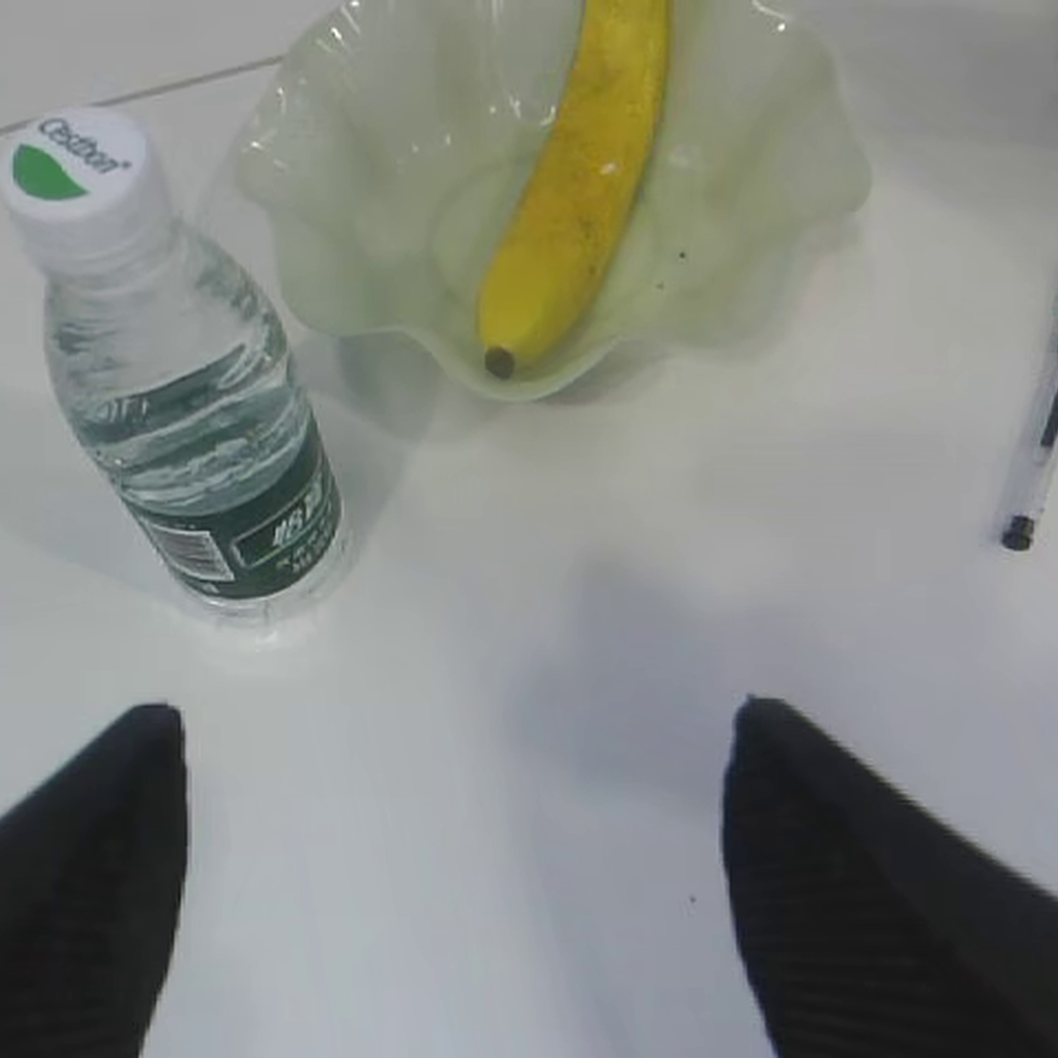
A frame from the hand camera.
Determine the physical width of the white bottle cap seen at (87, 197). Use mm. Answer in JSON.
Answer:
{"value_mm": 29}
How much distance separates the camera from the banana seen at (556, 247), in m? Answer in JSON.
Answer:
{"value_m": 0.375}
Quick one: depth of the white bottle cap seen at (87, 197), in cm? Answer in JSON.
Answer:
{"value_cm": 20.9}
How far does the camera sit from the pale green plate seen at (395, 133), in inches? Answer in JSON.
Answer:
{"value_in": 17.3}
